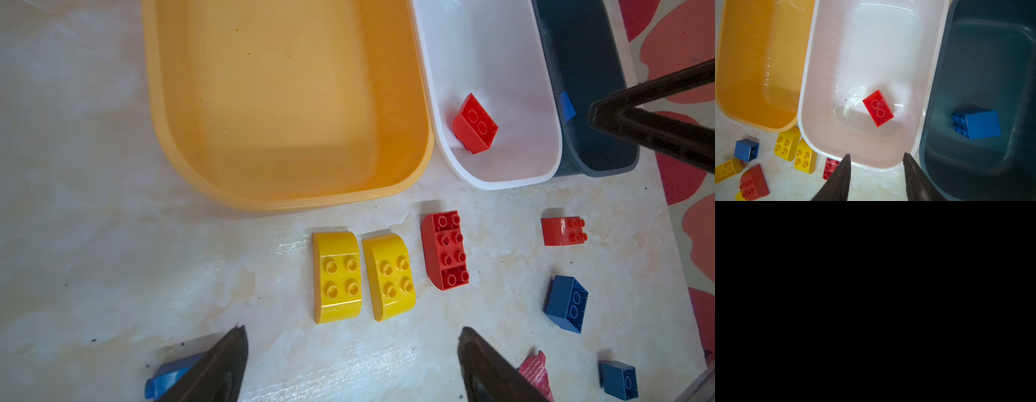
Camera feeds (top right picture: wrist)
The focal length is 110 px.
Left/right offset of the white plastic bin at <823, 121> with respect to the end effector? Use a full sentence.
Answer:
The lateral shift required before the jaws line up with the white plastic bin at <823, 121> is 89 millimeters left.
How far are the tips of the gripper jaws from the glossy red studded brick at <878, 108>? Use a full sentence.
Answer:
The straight-line distance between the gripper tips and the glossy red studded brick at <878, 108> is 92 millimeters.
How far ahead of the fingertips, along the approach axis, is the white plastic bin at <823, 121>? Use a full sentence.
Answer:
The forward distance from the fingertips along the tool axis to the white plastic bin at <823, 121> is 90 millimeters.
